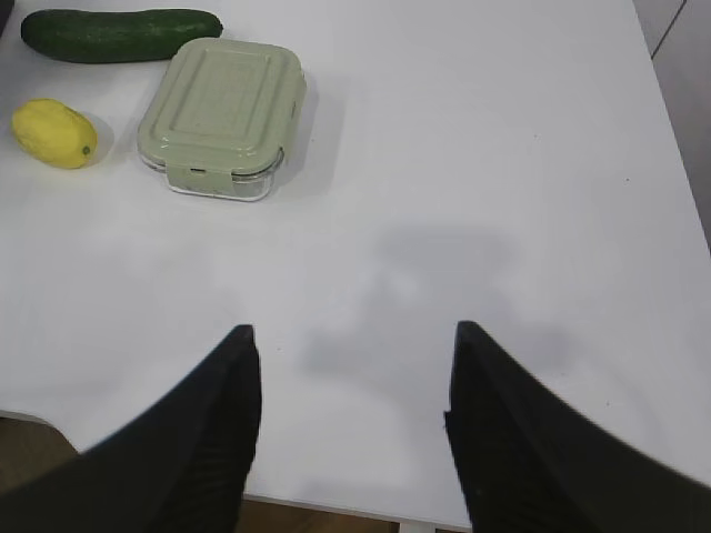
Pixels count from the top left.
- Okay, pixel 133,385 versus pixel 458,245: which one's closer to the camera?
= pixel 133,385
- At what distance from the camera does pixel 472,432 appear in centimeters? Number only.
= 10.2
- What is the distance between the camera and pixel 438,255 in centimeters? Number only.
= 41.3
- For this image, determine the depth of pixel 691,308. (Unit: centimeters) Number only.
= 40.0
